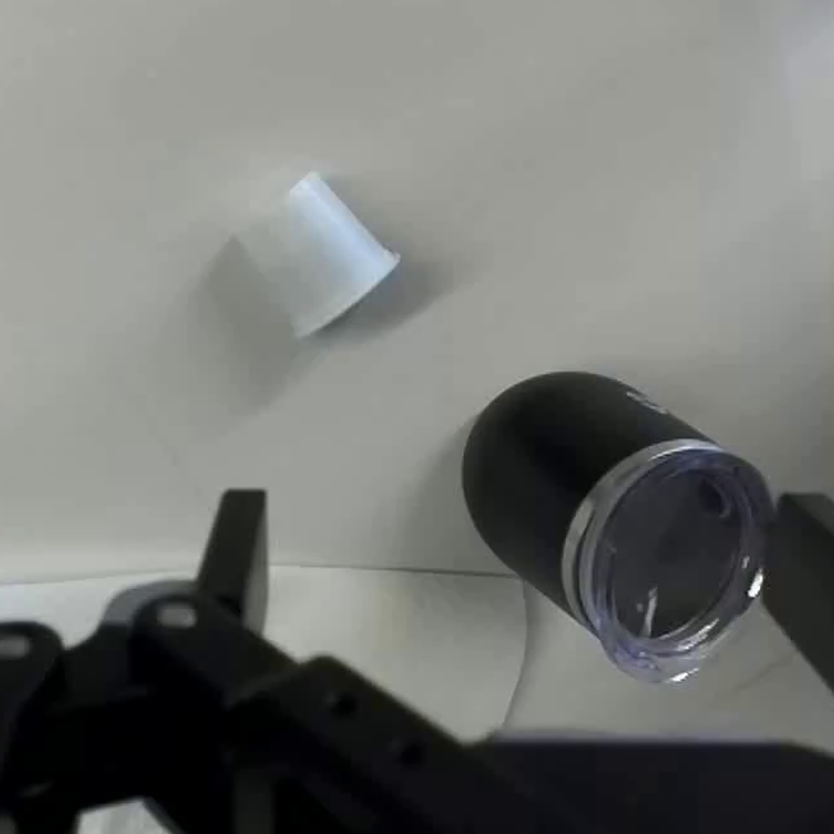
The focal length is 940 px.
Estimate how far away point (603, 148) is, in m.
0.39
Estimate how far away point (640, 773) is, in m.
0.09
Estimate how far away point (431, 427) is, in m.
0.41
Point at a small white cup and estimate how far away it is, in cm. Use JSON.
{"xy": [318, 257], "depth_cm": 33.4}
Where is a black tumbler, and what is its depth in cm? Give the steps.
Position in the image: (562, 468)
Edge pixels: (497, 397), (741, 615)
Apparent span = sqrt((741 - 497)**2 + (615 - 397)**2) = 327 px
True span ~ 12.9 cm
Depth = focal length * true span / apparent span = 940 * 12.9 / 327 = 37.1 cm
